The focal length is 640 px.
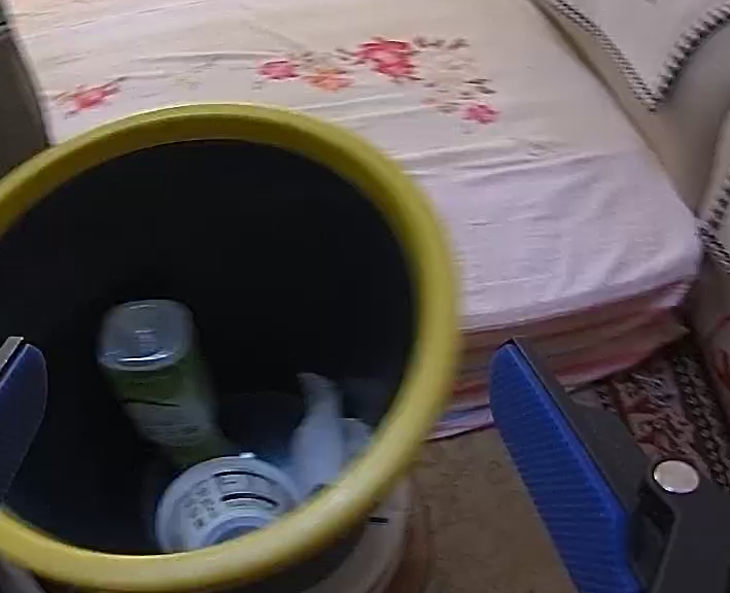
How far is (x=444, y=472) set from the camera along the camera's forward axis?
881mm

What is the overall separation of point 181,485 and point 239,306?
117 millimetres

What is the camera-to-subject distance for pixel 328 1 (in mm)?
1302

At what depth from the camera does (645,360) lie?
37.20 inches

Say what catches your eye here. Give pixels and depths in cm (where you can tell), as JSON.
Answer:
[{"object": "green-labelled clear jar", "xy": [160, 373]}, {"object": "yellow-rimmed dark plastic bin", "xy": [438, 270], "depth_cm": 23.8}]

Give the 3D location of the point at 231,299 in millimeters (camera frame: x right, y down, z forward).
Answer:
(-79, 2, 371)

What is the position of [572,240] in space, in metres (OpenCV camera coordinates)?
(0.292, -0.069, 0.854)

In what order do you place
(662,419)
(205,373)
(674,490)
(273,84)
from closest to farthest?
(674,490), (205,373), (662,419), (273,84)

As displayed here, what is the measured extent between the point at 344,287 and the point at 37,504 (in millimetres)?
191

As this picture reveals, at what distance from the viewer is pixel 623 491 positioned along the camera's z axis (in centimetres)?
8.2

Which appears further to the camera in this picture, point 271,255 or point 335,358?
point 335,358

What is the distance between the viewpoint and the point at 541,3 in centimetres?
117.9

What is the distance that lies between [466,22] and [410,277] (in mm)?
1129

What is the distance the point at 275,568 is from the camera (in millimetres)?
180

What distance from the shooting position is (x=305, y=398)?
43.6 centimetres

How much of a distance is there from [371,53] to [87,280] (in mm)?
972

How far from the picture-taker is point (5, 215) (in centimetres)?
27.2

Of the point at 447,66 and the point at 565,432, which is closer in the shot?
the point at 565,432
